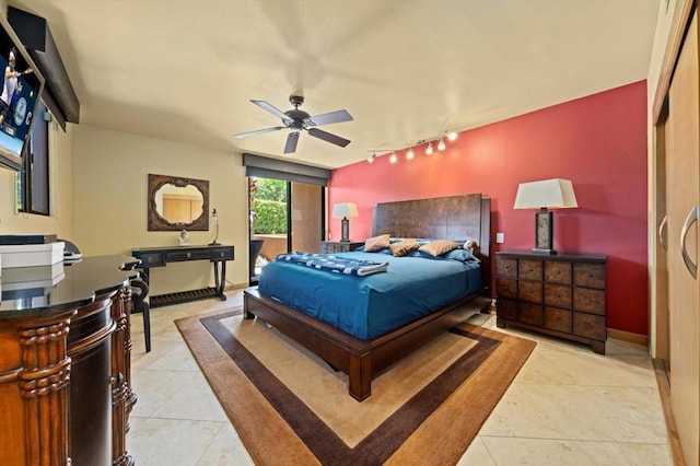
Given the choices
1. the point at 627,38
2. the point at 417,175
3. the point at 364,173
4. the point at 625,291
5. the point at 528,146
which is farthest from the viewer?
the point at 364,173

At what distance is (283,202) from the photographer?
6672 mm

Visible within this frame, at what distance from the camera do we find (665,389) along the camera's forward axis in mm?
1936

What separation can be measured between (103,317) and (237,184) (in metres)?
4.38

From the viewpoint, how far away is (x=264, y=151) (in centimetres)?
502

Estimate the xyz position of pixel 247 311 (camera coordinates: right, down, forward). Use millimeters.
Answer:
(-1262, 965, 3377)

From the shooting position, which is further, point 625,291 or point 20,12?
point 625,291

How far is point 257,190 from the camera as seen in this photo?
633cm

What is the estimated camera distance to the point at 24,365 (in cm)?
72

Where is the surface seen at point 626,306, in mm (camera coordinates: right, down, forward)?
(2769, 740, 2744)

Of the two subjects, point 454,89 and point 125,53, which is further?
point 454,89

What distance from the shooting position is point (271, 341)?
2744 mm

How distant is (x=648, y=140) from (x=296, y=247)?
561 centimetres

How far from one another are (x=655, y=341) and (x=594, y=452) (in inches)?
61.4

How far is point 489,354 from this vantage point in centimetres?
249

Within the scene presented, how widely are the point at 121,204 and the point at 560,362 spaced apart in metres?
5.62

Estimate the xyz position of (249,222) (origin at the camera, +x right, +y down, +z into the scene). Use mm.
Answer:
(-1945, -202, 5320)

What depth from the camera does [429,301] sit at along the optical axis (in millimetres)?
2512

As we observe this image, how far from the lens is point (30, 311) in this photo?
697 mm

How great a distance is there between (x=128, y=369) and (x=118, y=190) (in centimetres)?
344

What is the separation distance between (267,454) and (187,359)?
1.43 meters

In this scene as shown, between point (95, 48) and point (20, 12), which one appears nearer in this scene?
point (20, 12)

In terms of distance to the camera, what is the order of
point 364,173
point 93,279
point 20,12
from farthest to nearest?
point 364,173 → point 20,12 → point 93,279
